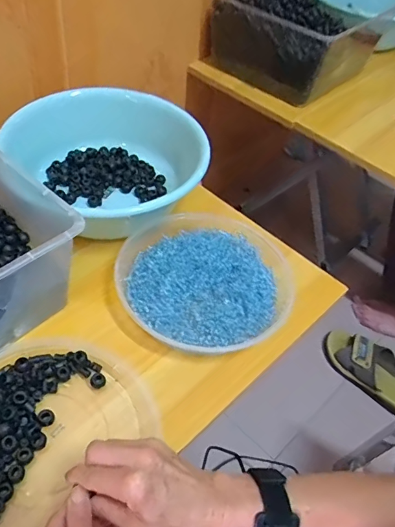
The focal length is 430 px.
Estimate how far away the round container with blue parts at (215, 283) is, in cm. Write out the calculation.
Endpoints: (114, 283), (294, 284)
True span ≈ 24.2 cm
Span in pixels = √((294 - 114)² + (284 - 283)²) = 180 px
Distance from the camera = focal length · true span / span in pixels = 430 · 24.2 / 180 = 57.8 cm
